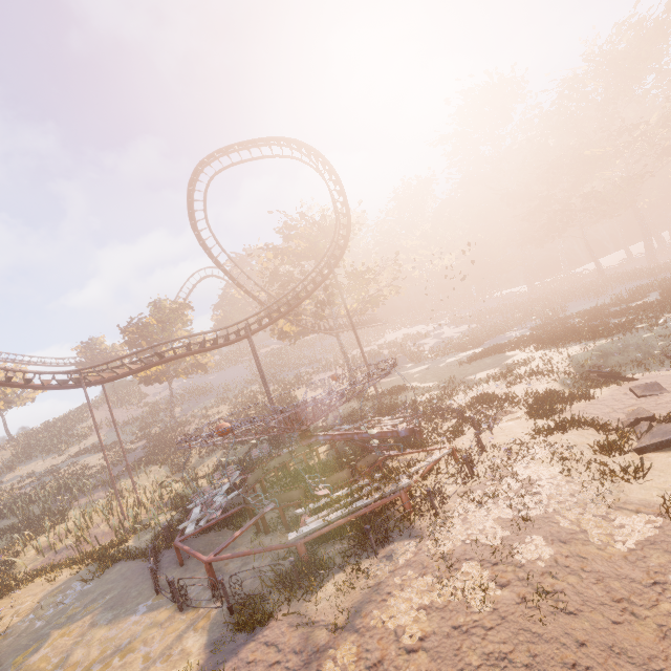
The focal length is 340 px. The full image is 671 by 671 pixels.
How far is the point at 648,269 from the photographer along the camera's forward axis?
144ft

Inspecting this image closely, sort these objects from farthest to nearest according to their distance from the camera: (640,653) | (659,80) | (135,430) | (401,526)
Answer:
(659,80) > (135,430) > (401,526) > (640,653)

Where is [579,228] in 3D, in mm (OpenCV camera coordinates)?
(42186, -18598, 58062)

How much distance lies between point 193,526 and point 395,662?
9893 millimetres

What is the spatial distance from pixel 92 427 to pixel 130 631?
170 feet

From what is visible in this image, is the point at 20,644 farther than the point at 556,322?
No

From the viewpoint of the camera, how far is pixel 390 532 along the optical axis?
9.11 metres

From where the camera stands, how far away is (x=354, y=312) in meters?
37.9

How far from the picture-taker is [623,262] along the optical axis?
227ft

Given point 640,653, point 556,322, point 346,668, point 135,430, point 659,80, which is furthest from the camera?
point 659,80

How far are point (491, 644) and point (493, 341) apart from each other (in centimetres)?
3533

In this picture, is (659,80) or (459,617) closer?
(459,617)

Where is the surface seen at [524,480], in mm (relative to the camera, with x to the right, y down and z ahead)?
(5204, 3993, 9227)

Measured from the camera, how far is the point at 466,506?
900cm

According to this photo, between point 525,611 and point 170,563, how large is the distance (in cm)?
1235

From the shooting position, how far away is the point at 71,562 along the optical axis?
1652cm

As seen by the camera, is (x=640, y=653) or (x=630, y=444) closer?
(x=640, y=653)

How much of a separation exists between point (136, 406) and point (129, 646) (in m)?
55.0

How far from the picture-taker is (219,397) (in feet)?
162

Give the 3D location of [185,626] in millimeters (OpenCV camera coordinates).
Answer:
(-3864, 7473, 8617)

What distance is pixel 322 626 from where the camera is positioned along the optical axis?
673 centimetres

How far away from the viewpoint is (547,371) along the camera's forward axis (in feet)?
58.5

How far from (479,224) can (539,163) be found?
43.2 ft
